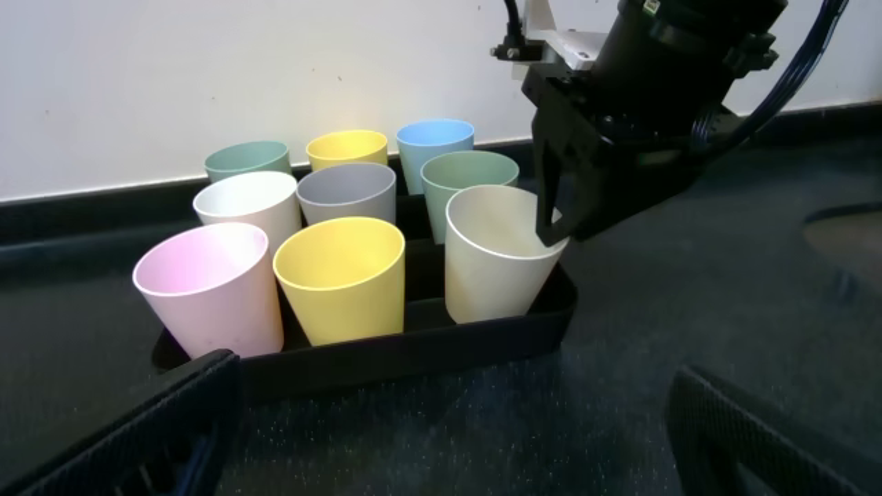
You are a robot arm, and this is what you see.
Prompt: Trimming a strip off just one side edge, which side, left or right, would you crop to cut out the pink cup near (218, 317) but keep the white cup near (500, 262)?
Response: left

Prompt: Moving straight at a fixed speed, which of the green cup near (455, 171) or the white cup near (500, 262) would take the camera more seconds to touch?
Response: the green cup

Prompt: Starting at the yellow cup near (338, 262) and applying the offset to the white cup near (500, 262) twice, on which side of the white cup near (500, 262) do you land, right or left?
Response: right

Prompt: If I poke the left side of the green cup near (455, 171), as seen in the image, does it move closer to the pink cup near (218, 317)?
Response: no

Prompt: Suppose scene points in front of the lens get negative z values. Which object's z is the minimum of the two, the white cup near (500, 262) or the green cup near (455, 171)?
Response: the green cup

